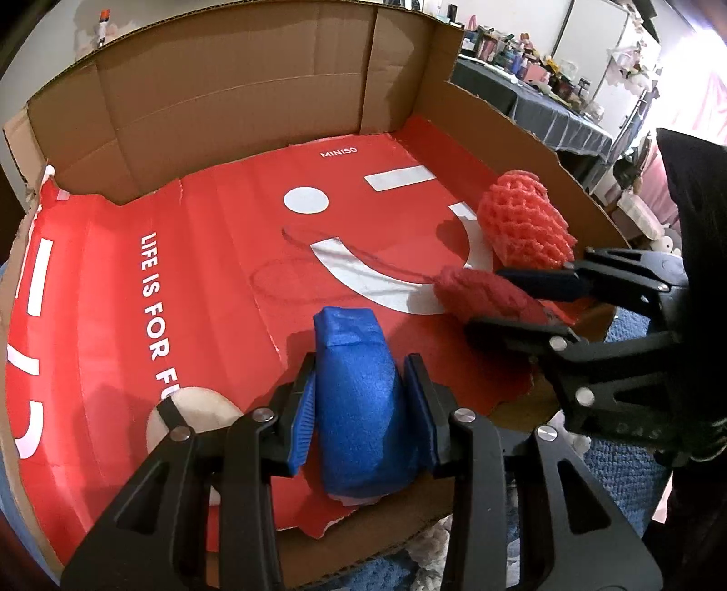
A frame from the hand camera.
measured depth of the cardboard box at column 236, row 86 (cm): 15.2
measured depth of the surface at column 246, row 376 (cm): 11.9
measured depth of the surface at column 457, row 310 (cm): 13.7
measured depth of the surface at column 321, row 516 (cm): 8.5
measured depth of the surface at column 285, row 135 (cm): 21.1
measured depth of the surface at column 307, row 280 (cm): 15.2
